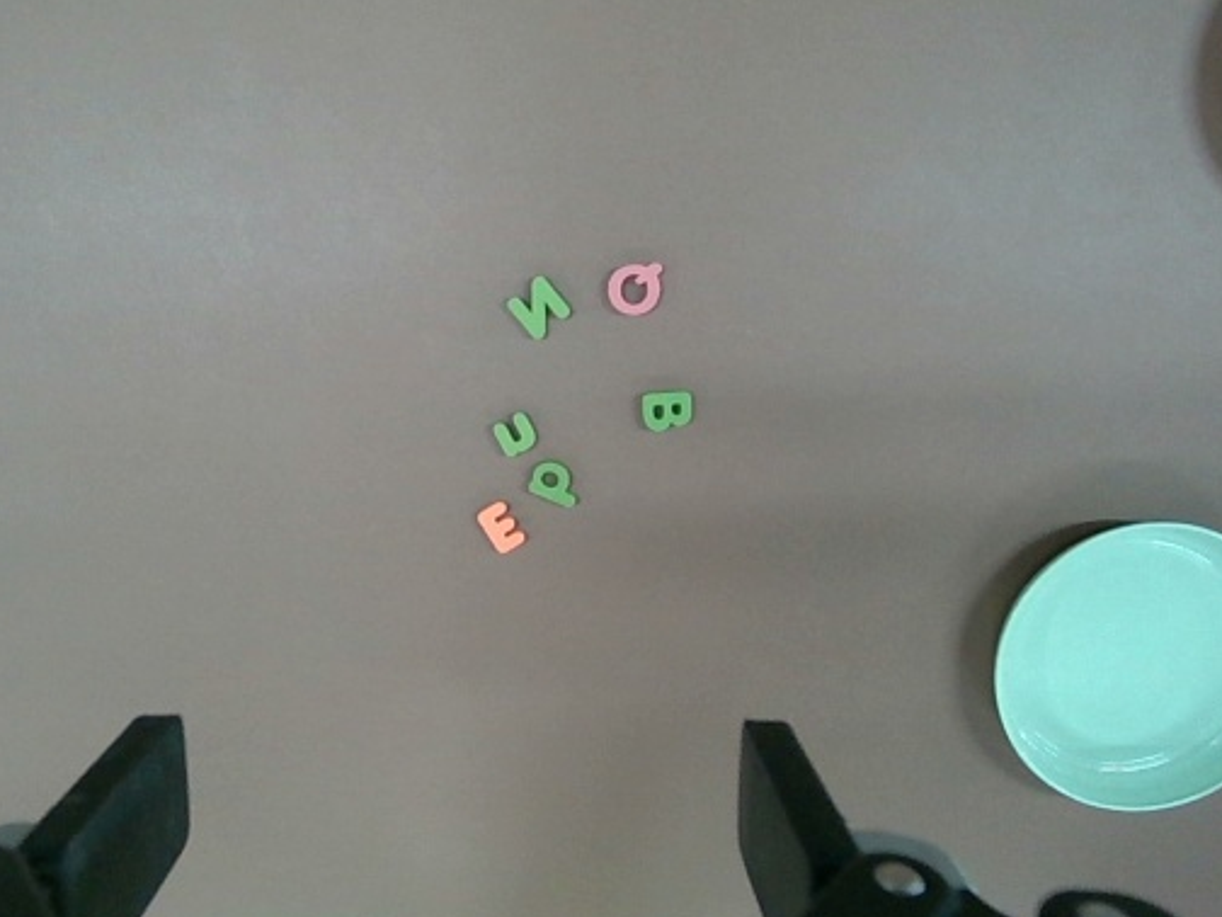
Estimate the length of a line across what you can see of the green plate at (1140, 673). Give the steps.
Actual span: about 19.4 cm
Opposite edges: (1141, 525), (1141, 809)
Apparent span = 809 - 525 = 284 px
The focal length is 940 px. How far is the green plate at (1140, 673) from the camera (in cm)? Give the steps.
Distance from the camera = focal length * actual span / apparent span = 940 * 19.4 / 284 = 64.2 cm
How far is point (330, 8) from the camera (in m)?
0.586
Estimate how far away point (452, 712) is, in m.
0.649
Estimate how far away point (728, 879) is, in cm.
66.2
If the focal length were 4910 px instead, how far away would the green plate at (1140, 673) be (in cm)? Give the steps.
Distance from the camera = focal length * actual span / apparent span = 4910 * 19.4 / 284 = 335.4 cm
